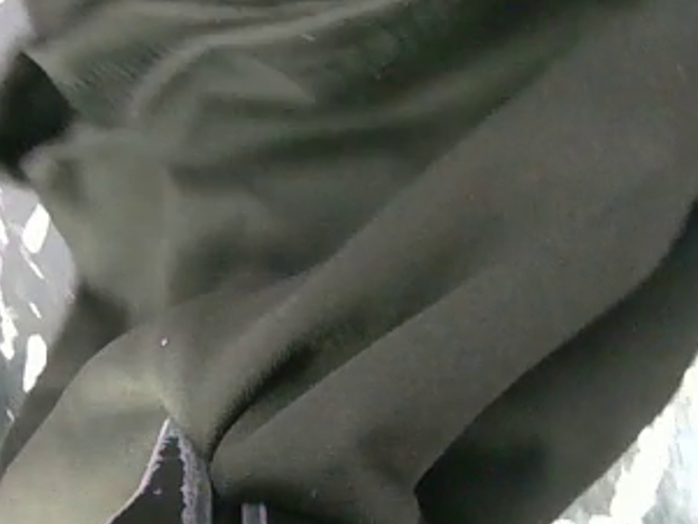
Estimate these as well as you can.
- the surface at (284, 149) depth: 21.7 cm
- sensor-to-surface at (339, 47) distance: 20.0 cm
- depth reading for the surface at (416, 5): 19.0 cm
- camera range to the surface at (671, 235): 16.9 cm
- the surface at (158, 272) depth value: 24.3 cm
